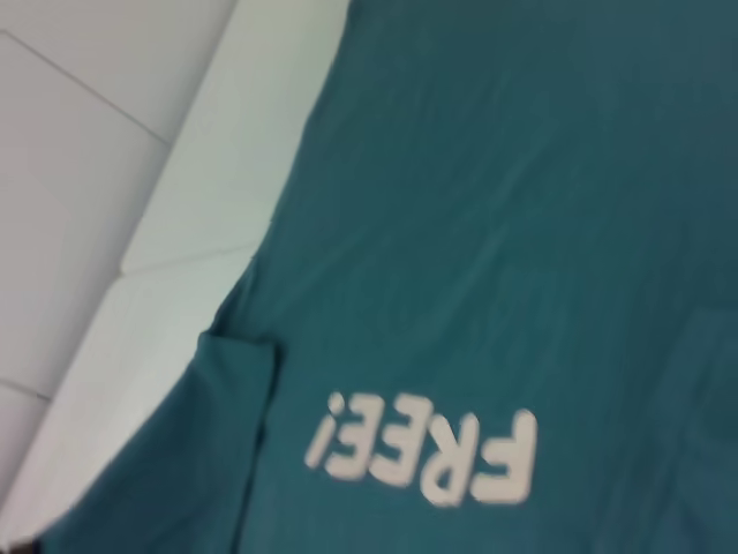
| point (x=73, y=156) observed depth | 91.8 centimeters |
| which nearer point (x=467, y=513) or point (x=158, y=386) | point (x=467, y=513) |
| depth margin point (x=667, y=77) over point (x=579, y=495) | 8.7 centimeters |
